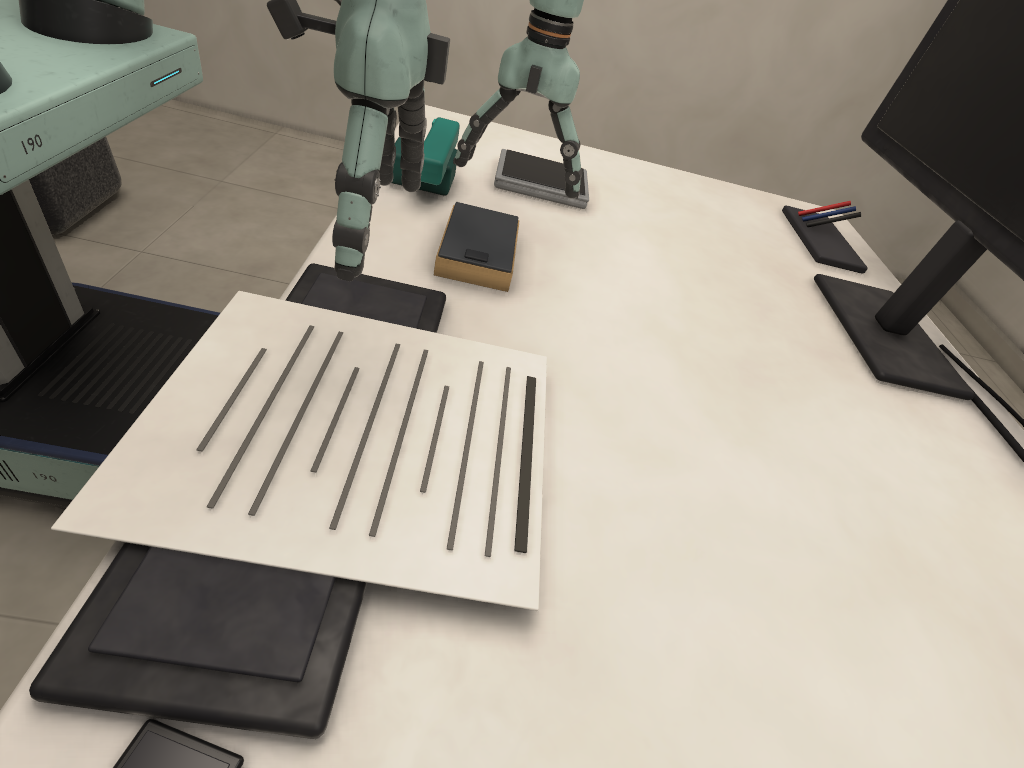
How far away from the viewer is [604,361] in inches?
30.57

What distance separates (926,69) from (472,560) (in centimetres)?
123.0

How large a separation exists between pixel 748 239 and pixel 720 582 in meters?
0.894

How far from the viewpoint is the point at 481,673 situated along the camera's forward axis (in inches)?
17.50

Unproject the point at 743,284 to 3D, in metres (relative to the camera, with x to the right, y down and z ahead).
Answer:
(0.450, -0.193, 1.042)

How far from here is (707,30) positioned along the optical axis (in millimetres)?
2390

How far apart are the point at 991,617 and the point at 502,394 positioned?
1.979 ft

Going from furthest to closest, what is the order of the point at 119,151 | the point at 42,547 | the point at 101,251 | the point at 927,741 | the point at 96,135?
the point at 119,151
the point at 101,251
the point at 42,547
the point at 96,135
the point at 927,741

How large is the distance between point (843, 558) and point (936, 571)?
12.2 cm

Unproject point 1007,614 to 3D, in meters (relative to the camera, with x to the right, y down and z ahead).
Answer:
(0.562, 0.261, 0.607)

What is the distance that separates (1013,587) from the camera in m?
0.638

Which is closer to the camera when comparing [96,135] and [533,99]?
[96,135]

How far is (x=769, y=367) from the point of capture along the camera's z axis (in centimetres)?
85.8

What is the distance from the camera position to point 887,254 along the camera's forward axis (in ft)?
10.028

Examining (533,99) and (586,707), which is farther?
(533,99)

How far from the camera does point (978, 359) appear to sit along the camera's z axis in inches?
103.84

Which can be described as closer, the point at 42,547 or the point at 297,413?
the point at 297,413

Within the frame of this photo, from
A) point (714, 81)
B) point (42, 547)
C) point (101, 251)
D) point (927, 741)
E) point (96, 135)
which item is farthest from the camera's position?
point (714, 81)

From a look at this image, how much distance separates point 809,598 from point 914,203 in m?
3.155

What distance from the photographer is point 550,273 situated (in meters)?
0.916

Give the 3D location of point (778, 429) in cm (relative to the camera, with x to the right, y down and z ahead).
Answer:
(37.4, 6.4, 75.2)

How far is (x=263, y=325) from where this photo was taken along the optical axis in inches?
25.06

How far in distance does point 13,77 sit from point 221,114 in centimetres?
243.2
